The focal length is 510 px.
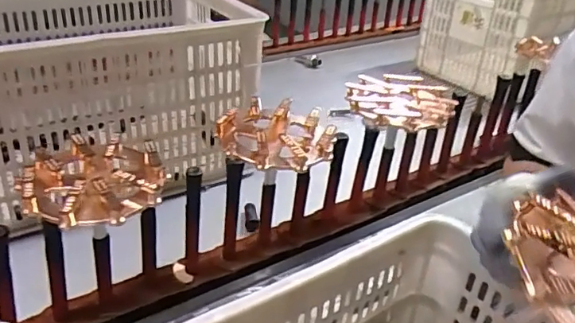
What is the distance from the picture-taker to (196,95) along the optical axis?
72.6 cm

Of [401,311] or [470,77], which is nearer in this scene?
[401,311]

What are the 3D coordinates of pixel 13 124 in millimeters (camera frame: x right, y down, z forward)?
(-325, -44, 591)

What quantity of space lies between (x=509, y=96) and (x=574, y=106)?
26.8 cm

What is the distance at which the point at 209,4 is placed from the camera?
0.821 meters

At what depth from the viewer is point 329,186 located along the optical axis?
0.717 m

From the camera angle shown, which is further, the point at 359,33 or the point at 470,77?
the point at 359,33

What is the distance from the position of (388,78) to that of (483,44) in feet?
1.799

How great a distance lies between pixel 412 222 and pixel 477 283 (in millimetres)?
96

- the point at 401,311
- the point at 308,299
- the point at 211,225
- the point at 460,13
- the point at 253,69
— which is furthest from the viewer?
the point at 460,13

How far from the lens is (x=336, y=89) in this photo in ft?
4.147

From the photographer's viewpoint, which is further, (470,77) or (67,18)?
(470,77)

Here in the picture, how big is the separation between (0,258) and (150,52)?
35.3 centimetres

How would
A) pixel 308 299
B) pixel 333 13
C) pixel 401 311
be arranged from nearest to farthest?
pixel 308 299
pixel 401 311
pixel 333 13

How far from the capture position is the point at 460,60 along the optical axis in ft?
4.053

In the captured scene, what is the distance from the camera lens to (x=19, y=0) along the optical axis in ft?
2.375

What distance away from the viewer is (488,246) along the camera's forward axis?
0.429 metres

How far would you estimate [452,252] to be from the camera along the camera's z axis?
23.80 inches

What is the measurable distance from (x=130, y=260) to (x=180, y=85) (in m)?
0.248

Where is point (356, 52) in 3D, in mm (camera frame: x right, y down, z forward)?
(184, -291, 1373)

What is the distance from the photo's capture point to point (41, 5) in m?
0.751

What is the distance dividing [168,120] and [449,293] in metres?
0.434

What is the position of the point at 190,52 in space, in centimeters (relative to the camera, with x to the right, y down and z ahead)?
(-13.2, -14.8, 68.3)
